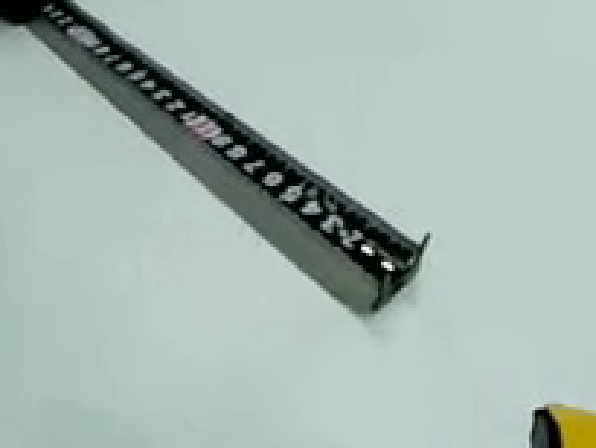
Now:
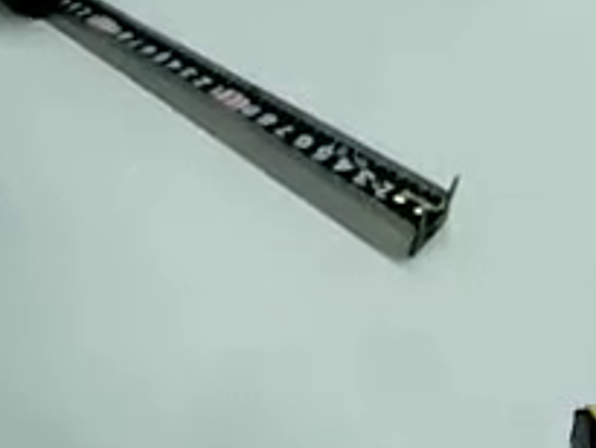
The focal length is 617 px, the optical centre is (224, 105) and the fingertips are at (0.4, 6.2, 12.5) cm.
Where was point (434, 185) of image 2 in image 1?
[405, 238]
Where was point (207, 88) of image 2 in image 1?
[180, 113]
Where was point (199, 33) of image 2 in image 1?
[179, 50]
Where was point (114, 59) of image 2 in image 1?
[91, 74]
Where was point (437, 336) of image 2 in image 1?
[400, 389]
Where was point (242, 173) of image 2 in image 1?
[211, 207]
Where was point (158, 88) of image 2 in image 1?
[131, 110]
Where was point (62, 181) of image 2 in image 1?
[26, 205]
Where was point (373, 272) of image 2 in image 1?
[336, 324]
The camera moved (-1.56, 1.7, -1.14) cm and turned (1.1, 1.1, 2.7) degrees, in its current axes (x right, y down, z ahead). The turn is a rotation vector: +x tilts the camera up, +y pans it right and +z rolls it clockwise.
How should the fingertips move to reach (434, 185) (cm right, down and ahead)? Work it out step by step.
Same point in image 1: (405, 238)
Lens distortion: small
With the camera's turn undone = (405, 238) rotated by (-1.1, -1.1, -2.7) degrees = (399, 241)
Disparity in y = 241 - 185 = 56 px
Pixels from centre = 241 - 105 = 136 px
Depth = (focal length * move down - pixels from centre * move ahead) / disparity = (617 * 1.7 - 136 * (-1.14)) / 56 = (1048.9 - (-155.04)) / 56 = 1203.94 / 56 = 21.5 cm
Right of the camera: about 7.6 cm
Down from the camera: about 2.9 cm
From the fingertips = (right, down, depth) - fingertips = (7.6, 2.9, 21.5) - (0.4, 6.2, 12.5) = (7.2, -3.3, 9.0) cm
Between the fingers? no
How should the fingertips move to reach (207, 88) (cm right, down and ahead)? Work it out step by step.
Same point in image 1: (180, 113)
Lens distortion: small
With the camera's turn undone = (180, 113) rotated by (-1.1, -1.1, -2.7) degrees = (169, 127)
Disparity in y = 127 - 88 = 39 px
Pixels from centre = 127 - 105 = 22 px
Depth = (focal length * move down - pixels from centre * move ahead) / disparity = (617 * 1.7 - 22 * (-1.14)) / 39 = (1048.9 - (-25.08)) / 39 = 1073.98 / 39 = 27.5 cm
Right of the camera = (x - centre x) * depth / focal length = (207 - 224) * 27.5 / 617 = -0.8 cm
Down from the camera = (y - centre y) * depth / focal length = (88 - 105) * 27.5 / 617 = -0.8 cm
From the fingertips = (right, down, depth) - fingertips = (-0.8, -0.8, 27.5) - (0.4, 6.2, 12.5) = (-1.2, -7.0, 15.0) cm
Between the fingers? no
